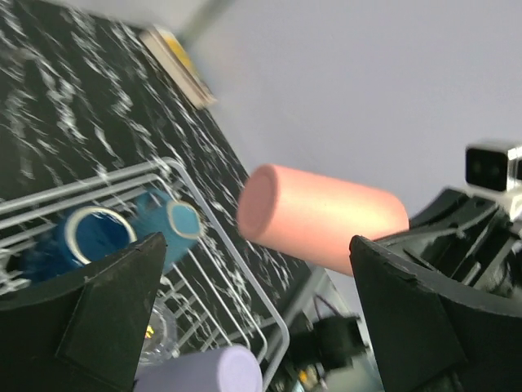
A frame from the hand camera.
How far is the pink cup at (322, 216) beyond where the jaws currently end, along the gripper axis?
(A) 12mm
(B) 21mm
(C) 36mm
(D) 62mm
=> D
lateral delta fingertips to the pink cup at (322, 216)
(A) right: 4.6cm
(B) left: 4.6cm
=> A
